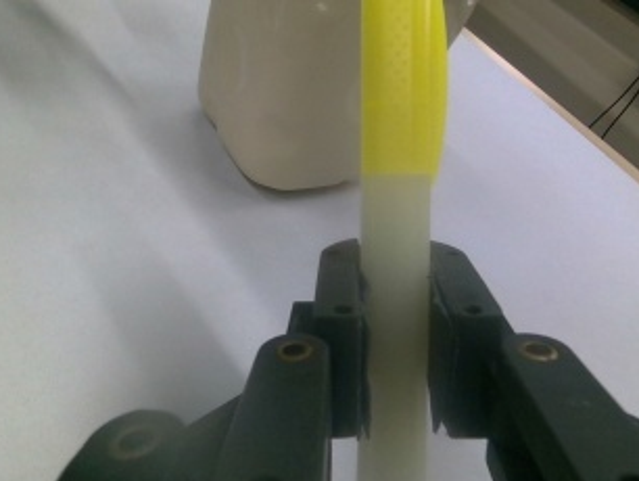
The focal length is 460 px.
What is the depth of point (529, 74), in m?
1.46
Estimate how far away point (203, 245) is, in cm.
17.5
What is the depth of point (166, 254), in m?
0.17
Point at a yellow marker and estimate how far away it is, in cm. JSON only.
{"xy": [404, 24], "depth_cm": 8.5}
